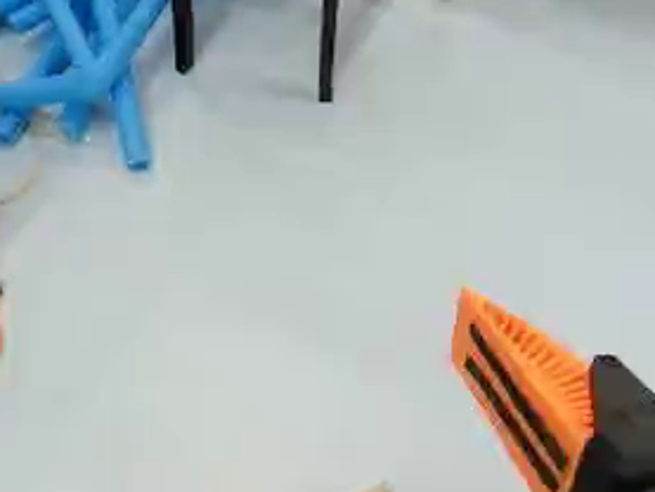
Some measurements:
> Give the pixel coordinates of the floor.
(230, 306)
